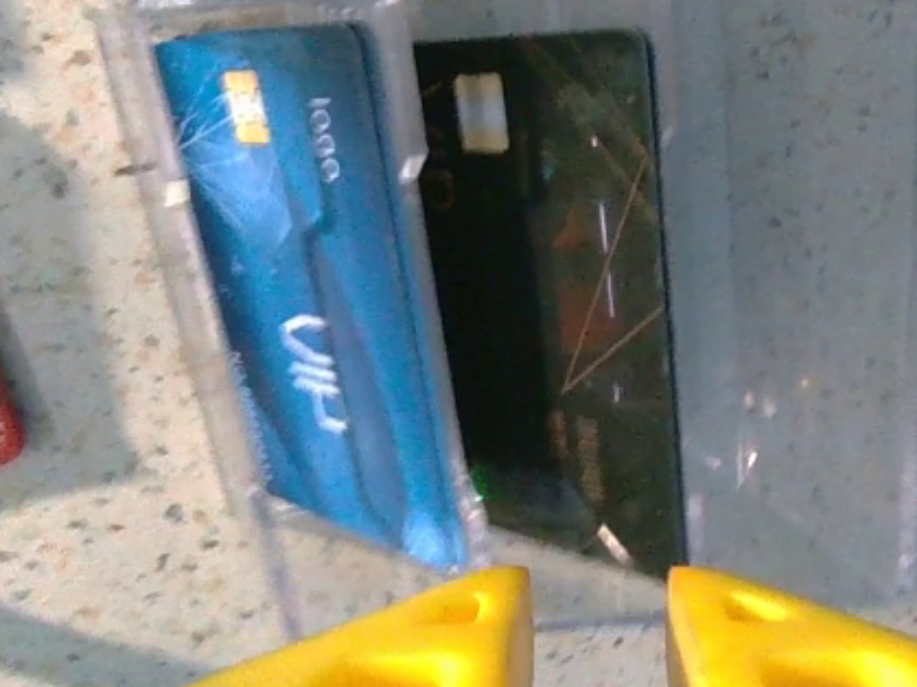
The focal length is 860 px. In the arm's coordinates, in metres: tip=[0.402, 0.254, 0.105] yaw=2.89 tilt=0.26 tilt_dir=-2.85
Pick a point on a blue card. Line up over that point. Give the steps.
Blue card: pixel (311, 283)
Where the gripper would land: (530, 414)
Error right in the image ≈ -0.031 m
Error up in the image ≈ 0.022 m
Image right, in the arm's axes = (cos(yaw), sin(yaw)) = (cos(2.89), sin(2.89)) = (-0.969, 0.249)
Image up, in the arm's axes = (-sin(yaw), cos(yaw)) = (-0.249, -0.969)
Move = error right * image right + error up * image up = -0.031 * (-0.969, 0.249) + 0.022 * (-0.249, -0.969) = (0.025, -0.029) m
Target = tip + move = (0.402, 0.254) + (0.025, -0.029) = (0.427, 0.225) m
Length of the move = sqrt(0.025^2 + (-0.029)^2) = 0.038 m
Lined up before moving (within 0.02 m)? 0.038 >= 0.02, so no
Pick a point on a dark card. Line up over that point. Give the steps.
Dark card: pixel (552, 283)
Where the gripper would land: (530, 414)
Error right in the image ≈ 0.003 m
Error up in the image ≈ 0.023 m
Image right, in the arm's axes = (cos(yaw), sin(yaw)) = (cos(2.89), sin(2.89)) = (-0.969, 0.249)
Image up, in the arm's axes = (-sin(yaw), cos(yaw)) = (-0.249, -0.969)
Move = error right * image right + error up * image up = 0.003 * (-0.969, 0.249) + 0.023 * (-0.249, -0.969) = (-0.009, -0.022) m
Target = tip + move = (0.402, 0.254) + (-0.009, -0.022) = (0.393, 0.232) m
Length of the move = sqrt((-0.009)^2 + (-0.022)^2) = 0.024 m
Lined up before moving (within 0.02 m)? 0.024 >= 0.02, so no
